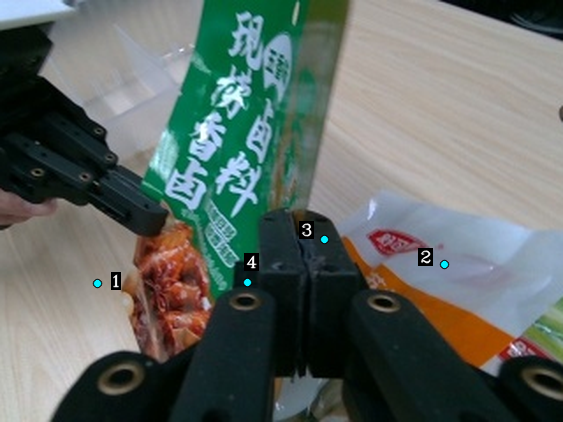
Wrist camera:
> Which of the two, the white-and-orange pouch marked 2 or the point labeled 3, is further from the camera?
Given the white-and-orange pouch marked 2 and the point labeled 3, the farther one from the lens is the white-and-orange pouch marked 2.
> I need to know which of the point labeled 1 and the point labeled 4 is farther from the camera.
Out of the point labeled 1 and the point labeled 4, the one further from the camera is the point labeled 1.
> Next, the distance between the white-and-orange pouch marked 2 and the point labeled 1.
The Euclidean distance from the white-and-orange pouch marked 2 to the point labeled 1 measures 234 mm.
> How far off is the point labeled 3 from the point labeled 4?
The point labeled 4 and the point labeled 3 are 20 mm apart.
